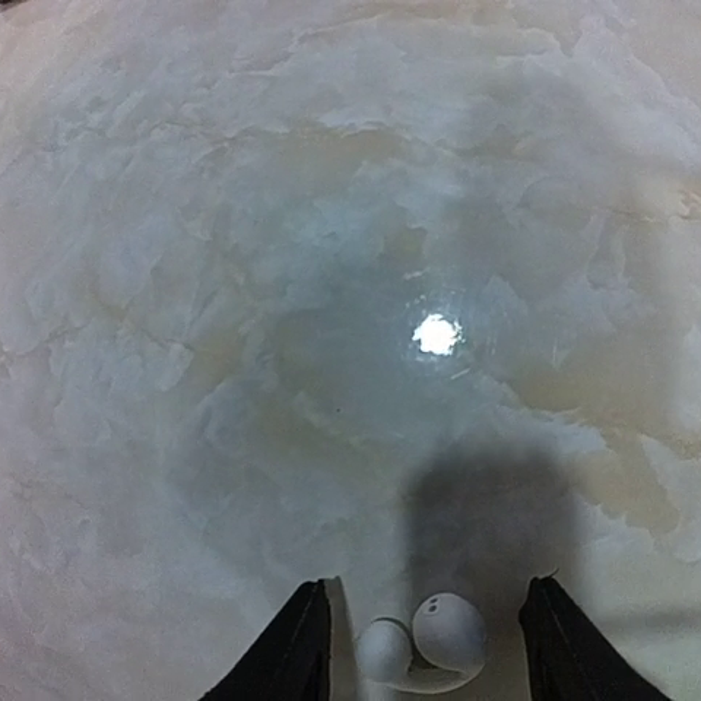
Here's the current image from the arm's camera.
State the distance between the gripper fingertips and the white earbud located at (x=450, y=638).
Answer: 9 mm.
